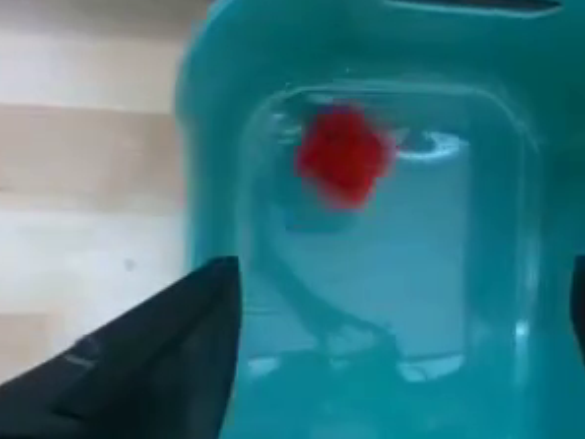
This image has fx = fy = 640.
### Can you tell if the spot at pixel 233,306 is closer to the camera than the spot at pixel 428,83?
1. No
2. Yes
2

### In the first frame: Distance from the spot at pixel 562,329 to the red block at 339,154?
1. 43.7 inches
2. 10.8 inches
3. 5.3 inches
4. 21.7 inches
3

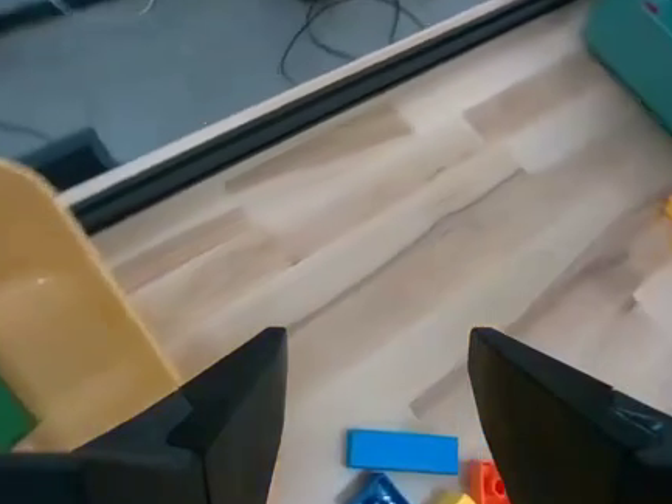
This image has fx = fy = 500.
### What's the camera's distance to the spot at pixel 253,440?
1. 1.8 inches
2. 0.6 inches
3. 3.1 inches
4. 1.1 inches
3

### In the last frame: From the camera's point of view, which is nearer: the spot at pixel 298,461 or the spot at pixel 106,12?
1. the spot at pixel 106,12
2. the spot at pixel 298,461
2

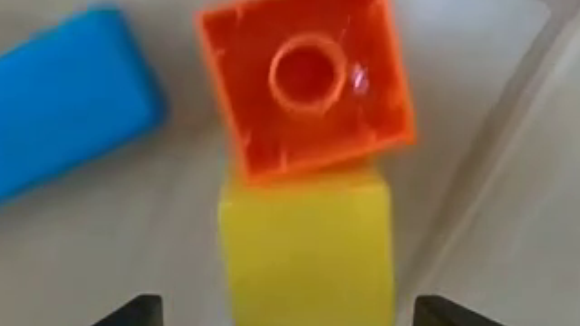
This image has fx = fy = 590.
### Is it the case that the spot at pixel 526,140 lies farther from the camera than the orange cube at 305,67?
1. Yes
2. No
1

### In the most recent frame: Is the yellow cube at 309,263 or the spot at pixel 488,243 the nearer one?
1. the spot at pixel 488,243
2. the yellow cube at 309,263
2

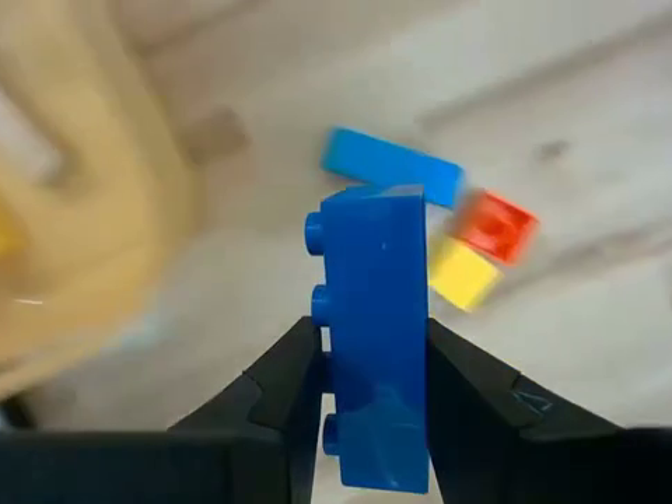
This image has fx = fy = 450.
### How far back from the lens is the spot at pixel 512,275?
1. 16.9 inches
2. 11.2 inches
2

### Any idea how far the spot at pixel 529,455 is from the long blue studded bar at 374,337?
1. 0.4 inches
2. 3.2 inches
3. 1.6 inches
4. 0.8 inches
3

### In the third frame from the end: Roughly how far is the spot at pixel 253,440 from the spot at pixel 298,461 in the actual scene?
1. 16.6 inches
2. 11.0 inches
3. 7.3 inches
2

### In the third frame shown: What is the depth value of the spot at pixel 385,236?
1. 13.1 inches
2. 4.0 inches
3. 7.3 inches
2

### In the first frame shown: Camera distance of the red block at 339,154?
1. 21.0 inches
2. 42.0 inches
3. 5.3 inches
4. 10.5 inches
4

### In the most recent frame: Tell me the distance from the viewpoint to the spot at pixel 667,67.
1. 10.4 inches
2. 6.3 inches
1

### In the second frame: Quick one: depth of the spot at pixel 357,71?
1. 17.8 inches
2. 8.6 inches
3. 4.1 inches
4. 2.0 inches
1

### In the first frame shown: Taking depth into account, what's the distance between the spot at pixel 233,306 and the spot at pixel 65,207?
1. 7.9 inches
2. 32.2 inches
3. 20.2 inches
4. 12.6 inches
1

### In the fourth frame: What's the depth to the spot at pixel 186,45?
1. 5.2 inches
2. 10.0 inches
2

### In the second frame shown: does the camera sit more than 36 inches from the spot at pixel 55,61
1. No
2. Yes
2

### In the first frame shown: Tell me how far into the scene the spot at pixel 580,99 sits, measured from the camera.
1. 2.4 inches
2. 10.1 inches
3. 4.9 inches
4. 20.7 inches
2

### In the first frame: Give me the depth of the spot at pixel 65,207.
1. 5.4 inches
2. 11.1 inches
2

